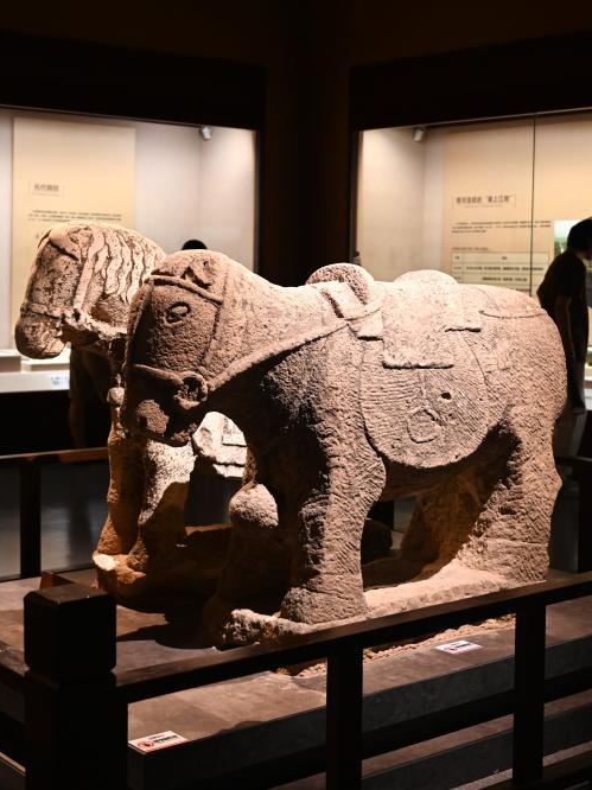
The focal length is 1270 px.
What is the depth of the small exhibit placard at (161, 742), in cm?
300.0
